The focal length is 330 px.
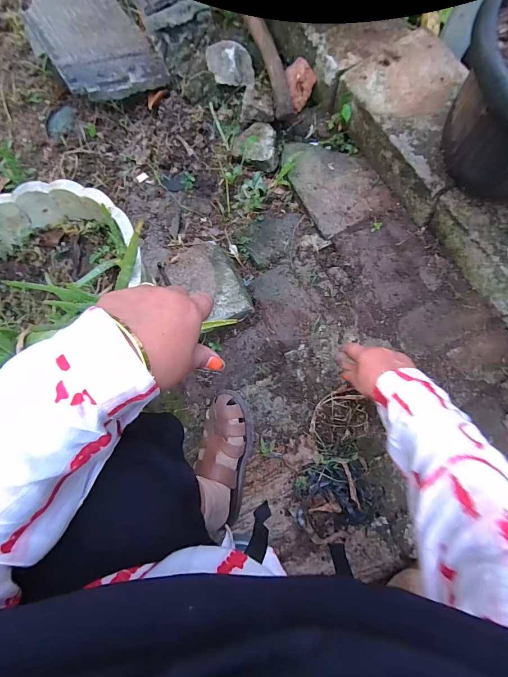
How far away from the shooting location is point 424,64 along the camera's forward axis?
0.639 m

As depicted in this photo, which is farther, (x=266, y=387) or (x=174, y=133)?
(x=174, y=133)

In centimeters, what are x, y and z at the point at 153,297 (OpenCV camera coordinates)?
(-7.3, -3.0, 23.7)

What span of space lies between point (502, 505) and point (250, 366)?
443 mm

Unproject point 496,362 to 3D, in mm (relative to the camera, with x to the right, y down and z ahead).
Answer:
(473, 48, 636)

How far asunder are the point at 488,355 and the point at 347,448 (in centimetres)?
33.6

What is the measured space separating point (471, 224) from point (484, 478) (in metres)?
0.476

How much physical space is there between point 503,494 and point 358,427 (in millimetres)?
328

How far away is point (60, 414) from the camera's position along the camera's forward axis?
179mm

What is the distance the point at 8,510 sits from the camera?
182 millimetres

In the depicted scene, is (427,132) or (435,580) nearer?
(435,580)

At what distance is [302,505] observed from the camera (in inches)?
23.55

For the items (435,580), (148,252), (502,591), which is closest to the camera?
(502,591)

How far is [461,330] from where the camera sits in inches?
25.79

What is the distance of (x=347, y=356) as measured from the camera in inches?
20.28

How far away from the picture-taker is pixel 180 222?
0.745 meters

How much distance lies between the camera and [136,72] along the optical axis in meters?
0.748

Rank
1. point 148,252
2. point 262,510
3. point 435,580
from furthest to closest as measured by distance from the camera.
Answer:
point 148,252, point 262,510, point 435,580

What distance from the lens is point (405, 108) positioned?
0.626 m

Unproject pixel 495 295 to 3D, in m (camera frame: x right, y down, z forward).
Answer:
(0.462, -0.082, 0.622)

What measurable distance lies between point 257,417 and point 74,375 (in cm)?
49.0

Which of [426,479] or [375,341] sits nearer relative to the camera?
[426,479]

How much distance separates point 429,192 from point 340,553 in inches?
24.75
